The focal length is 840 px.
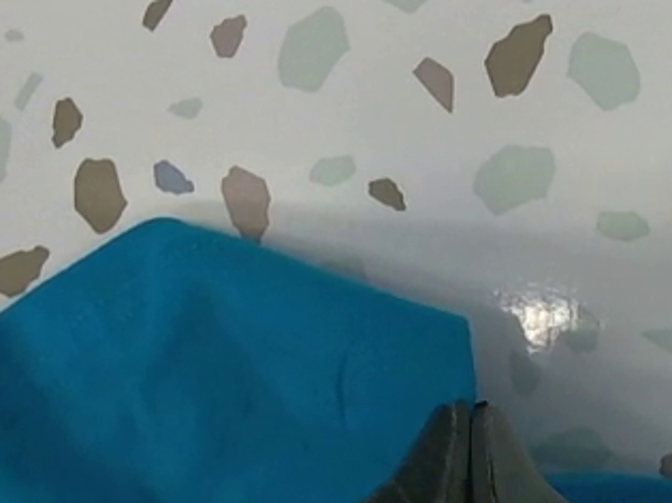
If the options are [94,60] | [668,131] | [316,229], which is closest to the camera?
[668,131]

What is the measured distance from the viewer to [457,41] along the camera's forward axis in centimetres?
19.8

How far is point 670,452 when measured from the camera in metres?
0.17

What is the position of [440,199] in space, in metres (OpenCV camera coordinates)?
(0.025, -0.012, 0.197)

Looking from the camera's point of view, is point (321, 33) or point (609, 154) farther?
point (321, 33)

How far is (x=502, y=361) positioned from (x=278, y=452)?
59 millimetres

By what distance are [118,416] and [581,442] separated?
113 mm

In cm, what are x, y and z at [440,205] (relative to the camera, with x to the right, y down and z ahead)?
(2.5, -1.1, 19.7)

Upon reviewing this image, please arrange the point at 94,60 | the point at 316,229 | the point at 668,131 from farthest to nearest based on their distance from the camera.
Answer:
the point at 94,60 > the point at 316,229 > the point at 668,131

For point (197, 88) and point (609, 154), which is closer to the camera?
point (609, 154)

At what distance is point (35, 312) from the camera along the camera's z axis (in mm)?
219

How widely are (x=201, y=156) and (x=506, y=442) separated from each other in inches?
4.89

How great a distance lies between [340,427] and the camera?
0.651 ft

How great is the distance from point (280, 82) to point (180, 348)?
0.226ft

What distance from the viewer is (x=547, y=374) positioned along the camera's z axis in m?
0.19

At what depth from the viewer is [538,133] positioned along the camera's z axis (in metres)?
0.19

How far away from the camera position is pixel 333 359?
0.20 m

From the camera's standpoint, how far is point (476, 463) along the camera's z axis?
0.363 ft

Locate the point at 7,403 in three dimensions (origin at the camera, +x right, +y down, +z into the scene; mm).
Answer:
(-79, 38, 216)

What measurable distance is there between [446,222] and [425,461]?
0.304 feet

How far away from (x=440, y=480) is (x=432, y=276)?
96 mm

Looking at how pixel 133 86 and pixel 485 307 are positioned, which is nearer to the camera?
pixel 485 307

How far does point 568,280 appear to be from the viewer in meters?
0.19
